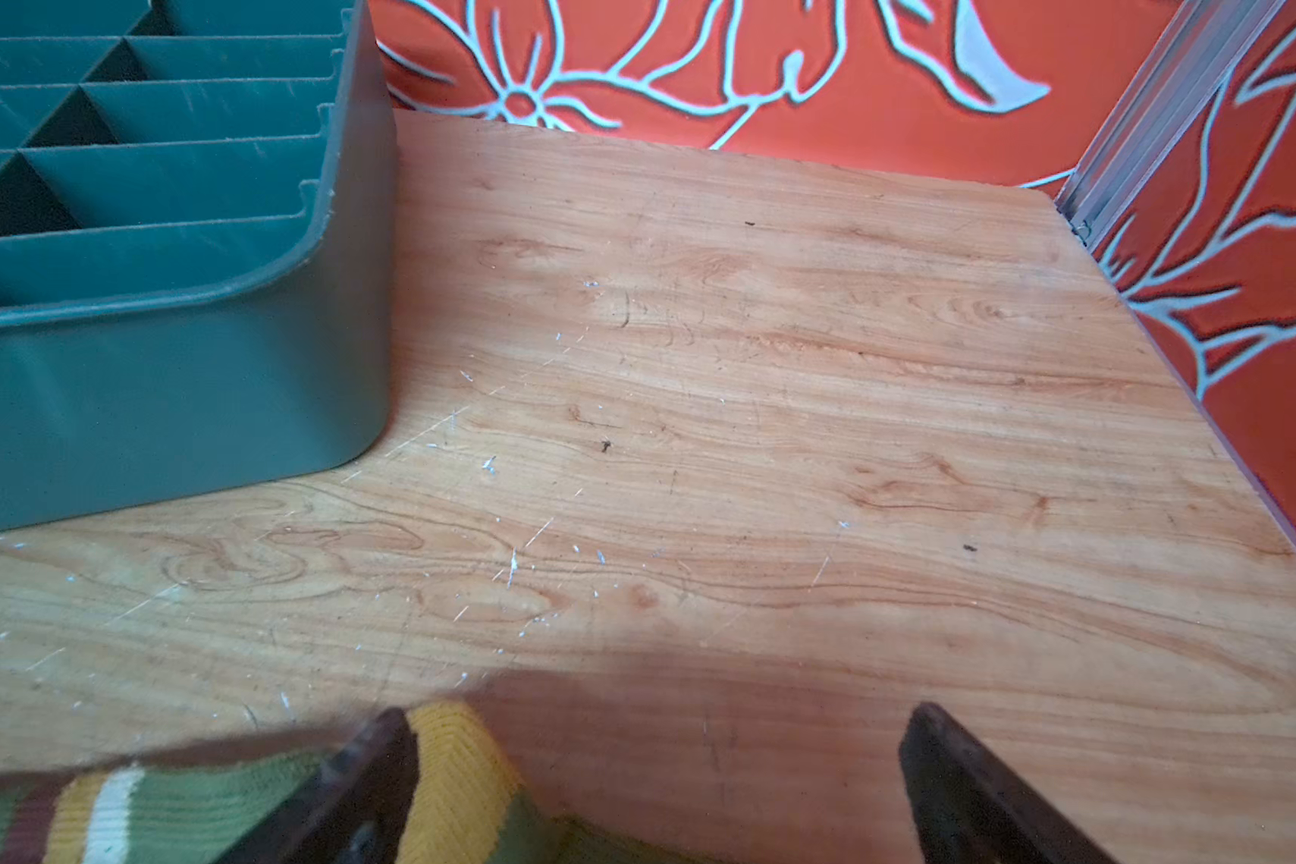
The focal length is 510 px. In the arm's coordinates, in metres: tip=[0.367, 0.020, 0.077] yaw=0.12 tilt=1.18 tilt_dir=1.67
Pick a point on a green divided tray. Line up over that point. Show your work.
Green divided tray: at (98, 406)
Going straight down, the gripper lands at: (644, 790)
Error right in the picture ≈ -0.159 m
Error up in the picture ≈ 0.080 m
Picture right, in the arm's axes = (cos(yaw), sin(yaw)) = (cos(0.12), sin(0.12)) = (0.993, 0.120)
Picture up, in the arm's axes = (-sin(yaw), cos(yaw)) = (-0.120, 0.993)
Move = error right × picture right + error up × picture up = -0.159 × (0.993, 0.120) + 0.080 × (-0.120, 0.993) = (-0.167, 0.060) m
Target = tip + move = (0.367, 0.020) + (-0.167, 0.060) = (0.200, 0.080) m
Distance to move = √((-0.167)² + 0.060²) = 0.177 m
Lined up already (within 0.02 m)? 0.177 ≥ 0.02, so no
